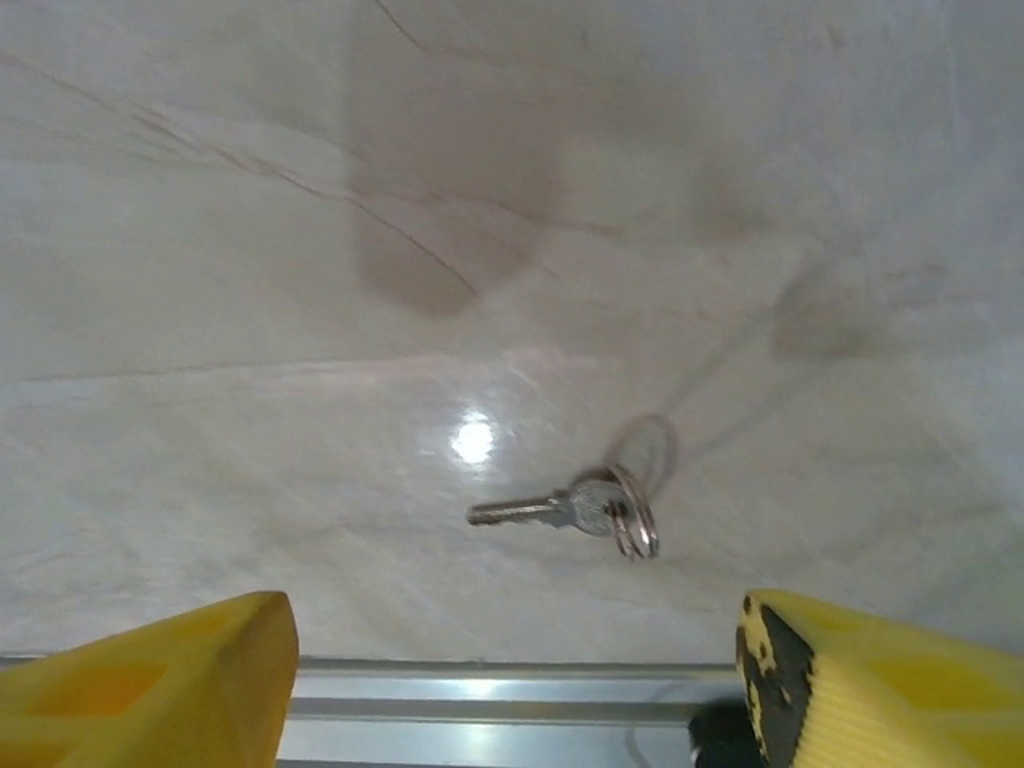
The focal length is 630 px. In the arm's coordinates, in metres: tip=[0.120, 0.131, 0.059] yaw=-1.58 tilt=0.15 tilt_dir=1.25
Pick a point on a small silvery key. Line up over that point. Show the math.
Small silvery key: pixel (605, 504)
Where the gripper would land: (545, 452)
Error right in the picture ≈ 0.014 m
Error up in the picture ≈ -0.012 m
Picture right, in the arm's axes = (cos(yaw), sin(yaw)) = (cos(-1.58), sin(-1.58)) = (-0.009, -1.000)
Picture up, in the arm's axes = (-sin(yaw), cos(yaw)) = (1.000, -0.009)
Move = error right × picture right + error up × picture up = 0.014 × (-0.009, -1.000) + (-0.012) × (1.000, -0.009) = (-0.012, -0.014) m
Goal = tip + move = (0.120, 0.131) + (-0.012, -0.014) = (0.108, 0.117) m
Distance to move = √((-0.012)² + (-0.014)²) = 0.018 m
Lined up before moving (within 0.02 m)? 0.018 < 0.02, so yes
